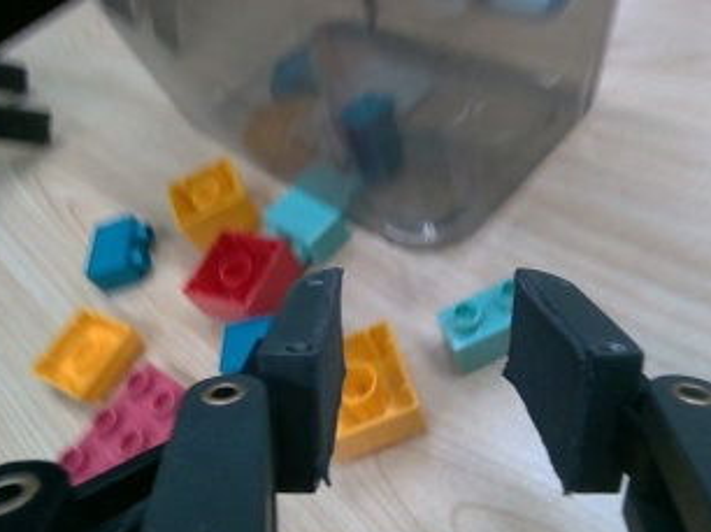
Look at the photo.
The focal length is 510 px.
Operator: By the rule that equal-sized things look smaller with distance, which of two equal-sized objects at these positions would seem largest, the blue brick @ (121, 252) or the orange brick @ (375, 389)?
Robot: The orange brick
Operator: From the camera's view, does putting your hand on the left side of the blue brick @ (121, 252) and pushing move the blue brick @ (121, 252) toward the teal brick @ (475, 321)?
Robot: Yes
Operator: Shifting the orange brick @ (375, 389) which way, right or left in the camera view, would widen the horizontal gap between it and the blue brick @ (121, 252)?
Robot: Right
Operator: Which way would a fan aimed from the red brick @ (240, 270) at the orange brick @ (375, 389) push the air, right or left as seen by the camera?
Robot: Right
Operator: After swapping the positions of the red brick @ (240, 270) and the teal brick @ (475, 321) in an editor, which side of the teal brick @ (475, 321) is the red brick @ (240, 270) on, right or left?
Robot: Right
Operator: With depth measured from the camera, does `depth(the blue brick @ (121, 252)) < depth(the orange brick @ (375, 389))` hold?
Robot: No
